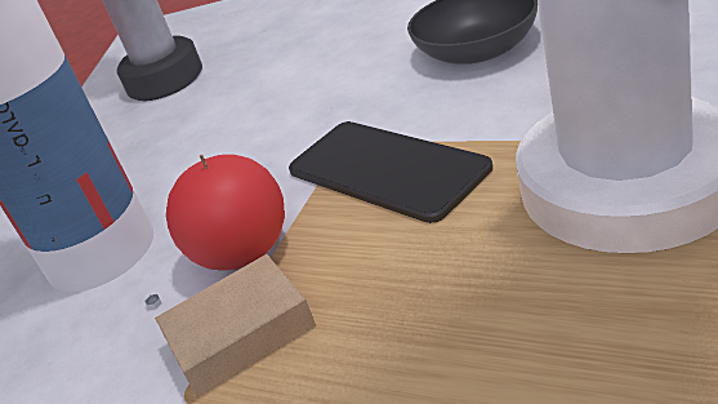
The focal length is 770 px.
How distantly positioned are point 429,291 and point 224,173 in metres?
0.150

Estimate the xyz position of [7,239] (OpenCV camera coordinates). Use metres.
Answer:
(-0.301, 0.032, 0.644)

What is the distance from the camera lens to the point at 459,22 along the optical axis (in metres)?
0.726

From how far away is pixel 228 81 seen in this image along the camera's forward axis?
78.3 cm

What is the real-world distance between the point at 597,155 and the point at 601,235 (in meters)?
0.045

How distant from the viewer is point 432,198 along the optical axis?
1.723ft

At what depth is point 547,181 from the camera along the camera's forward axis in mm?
465

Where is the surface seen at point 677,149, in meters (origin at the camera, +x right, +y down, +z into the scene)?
(0.178, -0.030, 0.441)

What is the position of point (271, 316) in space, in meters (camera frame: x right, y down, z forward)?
(-0.051, 0.066, 0.448)

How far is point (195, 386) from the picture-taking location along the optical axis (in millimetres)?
439

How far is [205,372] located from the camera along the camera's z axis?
17.28 inches

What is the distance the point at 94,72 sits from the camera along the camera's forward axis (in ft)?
2.969

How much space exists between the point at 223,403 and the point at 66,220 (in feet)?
0.596

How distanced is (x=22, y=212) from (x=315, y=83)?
0.309 m

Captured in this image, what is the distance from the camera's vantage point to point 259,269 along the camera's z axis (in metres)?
0.486

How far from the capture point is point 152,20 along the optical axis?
767 millimetres
